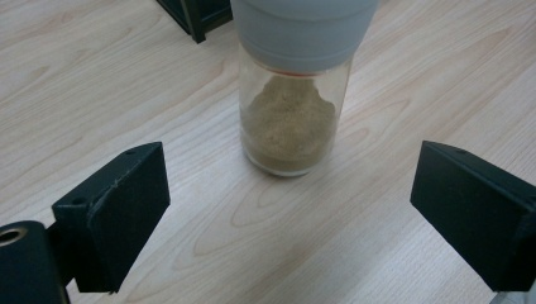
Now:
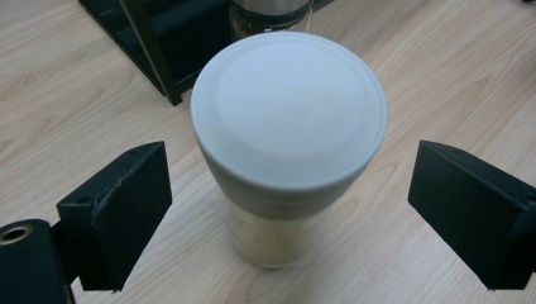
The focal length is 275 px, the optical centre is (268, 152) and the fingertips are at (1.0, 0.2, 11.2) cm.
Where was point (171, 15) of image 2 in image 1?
out of view
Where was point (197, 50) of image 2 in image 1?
out of view
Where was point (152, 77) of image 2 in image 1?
[179, 17]
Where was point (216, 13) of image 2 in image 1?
out of view
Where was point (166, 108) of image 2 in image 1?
[190, 44]
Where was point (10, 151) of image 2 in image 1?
[49, 75]
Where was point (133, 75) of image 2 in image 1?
[160, 16]
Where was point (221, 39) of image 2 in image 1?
out of view
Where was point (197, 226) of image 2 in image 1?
[215, 143]
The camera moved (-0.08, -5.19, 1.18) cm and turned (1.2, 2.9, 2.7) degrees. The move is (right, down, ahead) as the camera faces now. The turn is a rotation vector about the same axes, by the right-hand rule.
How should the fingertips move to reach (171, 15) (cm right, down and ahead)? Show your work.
In image 1: out of view, so can't triangulate
Depth ≈ 29.2 cm
Right of the camera = (x − centre x) × depth / focal length = (171 − 268) × 29.2 / 275 = -10.3 cm
Down from the camera = (y − centre y) × depth / focal length = (15 − 152) × 29.2 / 275 = -14.5 cm
From the fingertips = (right, down, depth) − fingertips = (-10.3, -14.5, 29.2) − (1.0, 0.2, 11.2) = (-11.3, -14.7, 18.0) cm
If I closed now, would that point be between the fingertips? no
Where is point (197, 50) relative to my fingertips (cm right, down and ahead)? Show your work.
In image 1: out of view, so can't triangulate
Depth ≈ 26.7 cm
Right of the camera = (x − centre x) × depth / focal length = (197 − 268) × 26.7 / 275 = -6.9 cm
Down from the camera = (y − centre y) × depth / focal length = (50 − 152) × 26.7 / 275 = -9.9 cm
From the fingertips = (right, down, depth) − fingertips = (-6.9, -9.9, 26.7) − (1.0, 0.2, 11.2) = (-7.9, -10.1, 15.5) cm
If I closed now, would that point be between the fingertips? no
